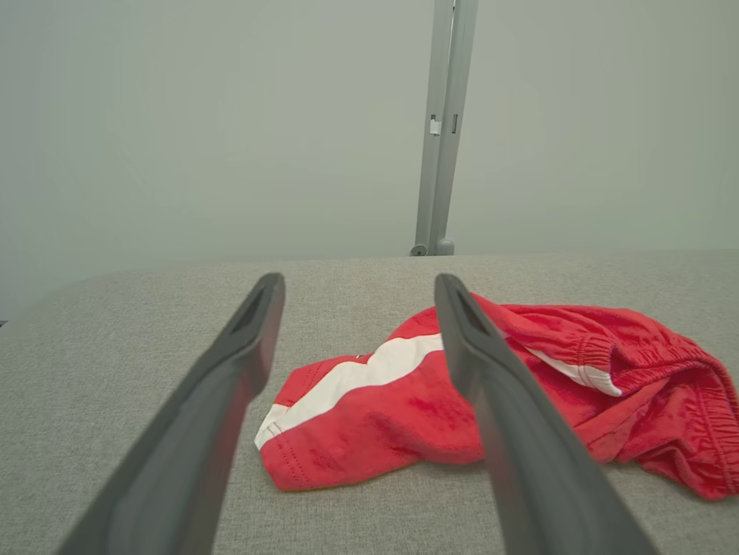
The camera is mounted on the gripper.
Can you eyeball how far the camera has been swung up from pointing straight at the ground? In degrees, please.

59

